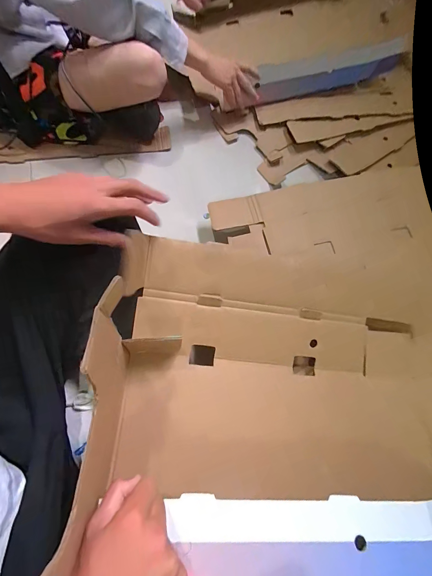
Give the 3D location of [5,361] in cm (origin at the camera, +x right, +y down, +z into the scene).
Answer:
(-29.0, 10.1, 39.9)

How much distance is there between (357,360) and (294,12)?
1.149m

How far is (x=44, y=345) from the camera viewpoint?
1.372ft

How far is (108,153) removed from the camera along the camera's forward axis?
763 millimetres

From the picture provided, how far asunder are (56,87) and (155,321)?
1.960ft

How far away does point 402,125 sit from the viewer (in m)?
0.841

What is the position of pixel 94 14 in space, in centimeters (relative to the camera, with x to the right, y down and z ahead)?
(-23.4, -52.3, 55.3)

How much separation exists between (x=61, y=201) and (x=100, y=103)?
49.1 cm

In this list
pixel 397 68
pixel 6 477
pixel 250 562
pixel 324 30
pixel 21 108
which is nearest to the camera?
pixel 250 562

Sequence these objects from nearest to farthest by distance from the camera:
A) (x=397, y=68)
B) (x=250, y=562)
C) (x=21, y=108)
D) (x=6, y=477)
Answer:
(x=250, y=562) < (x=6, y=477) < (x=21, y=108) < (x=397, y=68)

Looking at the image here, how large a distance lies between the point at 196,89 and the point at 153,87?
0.198 meters

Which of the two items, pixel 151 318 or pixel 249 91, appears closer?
pixel 151 318

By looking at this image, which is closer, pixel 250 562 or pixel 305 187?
pixel 250 562

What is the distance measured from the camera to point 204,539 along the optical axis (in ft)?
1.004

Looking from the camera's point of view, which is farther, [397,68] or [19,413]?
[397,68]

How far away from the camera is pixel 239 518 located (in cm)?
31.9

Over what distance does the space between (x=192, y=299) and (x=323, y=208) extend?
390mm

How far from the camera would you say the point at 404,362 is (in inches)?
19.78

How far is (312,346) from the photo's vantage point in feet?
1.614

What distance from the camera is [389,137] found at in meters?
0.825

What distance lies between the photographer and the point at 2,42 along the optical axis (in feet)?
1.960

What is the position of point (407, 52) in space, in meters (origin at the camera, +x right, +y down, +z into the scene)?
(0.528, -0.650, 0.798)

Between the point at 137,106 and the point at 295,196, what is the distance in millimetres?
424
